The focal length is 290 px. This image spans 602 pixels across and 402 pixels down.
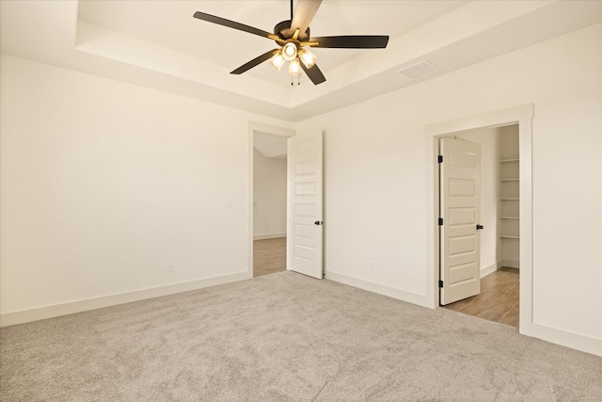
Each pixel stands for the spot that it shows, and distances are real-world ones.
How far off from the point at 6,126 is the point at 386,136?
4321 mm

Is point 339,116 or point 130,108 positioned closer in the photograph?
point 130,108

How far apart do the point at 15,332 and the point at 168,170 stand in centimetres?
229

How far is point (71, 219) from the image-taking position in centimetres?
335

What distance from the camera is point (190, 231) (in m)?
4.27

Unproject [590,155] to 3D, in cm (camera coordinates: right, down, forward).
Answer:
(243, -38, 247)

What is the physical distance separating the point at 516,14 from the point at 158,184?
13.8ft

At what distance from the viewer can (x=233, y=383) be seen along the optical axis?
2.06 metres

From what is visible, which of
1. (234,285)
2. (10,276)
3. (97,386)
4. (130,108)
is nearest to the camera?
(97,386)

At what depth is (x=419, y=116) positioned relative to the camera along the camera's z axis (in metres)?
3.69

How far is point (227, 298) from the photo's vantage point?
3.83m

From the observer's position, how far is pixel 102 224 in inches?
140

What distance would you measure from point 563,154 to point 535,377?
1.86 meters

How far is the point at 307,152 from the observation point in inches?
201

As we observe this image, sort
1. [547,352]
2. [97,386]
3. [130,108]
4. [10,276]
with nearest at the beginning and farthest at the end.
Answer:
[97,386]
[547,352]
[10,276]
[130,108]

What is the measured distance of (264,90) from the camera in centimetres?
439

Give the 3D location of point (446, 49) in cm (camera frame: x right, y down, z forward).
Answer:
(142, -148, 288)

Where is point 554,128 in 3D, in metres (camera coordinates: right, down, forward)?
(2.29, -0.66, 2.66)

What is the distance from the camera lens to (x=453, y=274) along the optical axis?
370cm

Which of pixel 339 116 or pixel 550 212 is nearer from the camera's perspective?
pixel 550 212

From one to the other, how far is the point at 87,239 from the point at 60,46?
2041 mm

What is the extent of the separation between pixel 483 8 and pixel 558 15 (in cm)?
54

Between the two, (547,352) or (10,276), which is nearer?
(547,352)
